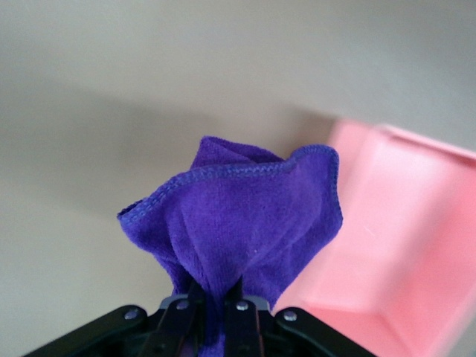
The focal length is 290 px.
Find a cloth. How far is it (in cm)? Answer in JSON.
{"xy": [251, 213], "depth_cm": 14.9}
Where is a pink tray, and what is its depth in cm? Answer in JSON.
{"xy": [392, 284], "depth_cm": 48.8}
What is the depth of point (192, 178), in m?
0.155
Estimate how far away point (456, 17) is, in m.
0.336
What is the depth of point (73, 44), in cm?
30.3
